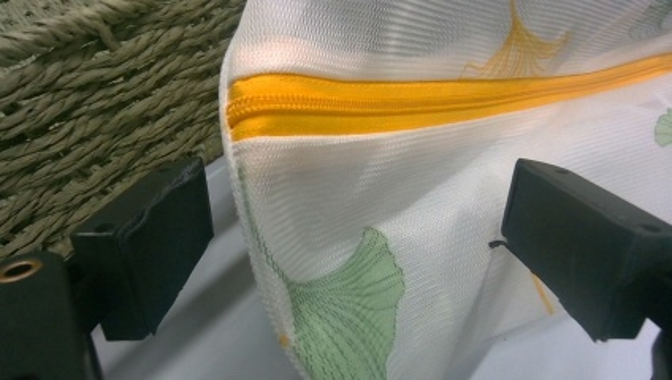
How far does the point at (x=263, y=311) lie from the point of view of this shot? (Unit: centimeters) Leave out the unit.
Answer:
11.5
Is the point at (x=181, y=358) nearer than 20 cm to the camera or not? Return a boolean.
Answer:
True
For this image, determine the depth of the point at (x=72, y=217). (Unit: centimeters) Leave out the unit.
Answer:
11.6
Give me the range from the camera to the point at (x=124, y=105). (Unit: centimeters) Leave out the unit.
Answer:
10.6
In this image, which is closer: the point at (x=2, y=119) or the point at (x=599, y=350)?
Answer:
point at (x=2, y=119)
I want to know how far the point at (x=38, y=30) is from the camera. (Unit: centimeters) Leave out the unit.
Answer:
8.1
